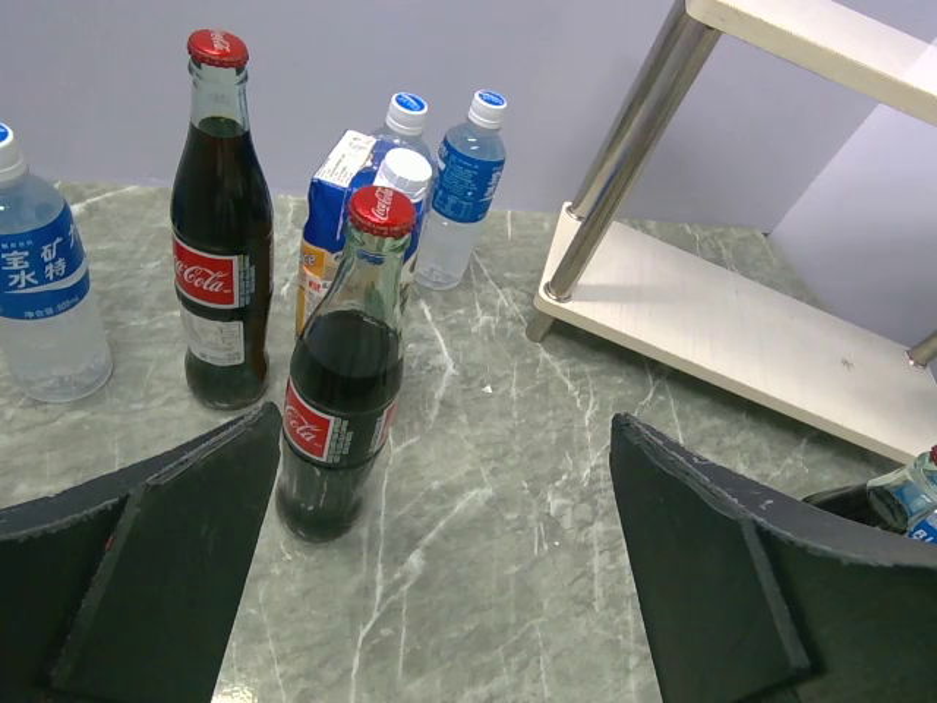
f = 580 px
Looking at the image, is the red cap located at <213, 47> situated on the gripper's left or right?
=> left
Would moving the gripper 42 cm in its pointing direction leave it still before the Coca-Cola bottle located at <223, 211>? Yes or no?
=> no
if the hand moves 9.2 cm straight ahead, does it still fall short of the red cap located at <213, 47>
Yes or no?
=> yes
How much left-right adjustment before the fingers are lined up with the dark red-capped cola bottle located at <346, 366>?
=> left by 5.3 cm
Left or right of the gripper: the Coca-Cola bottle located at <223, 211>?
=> left
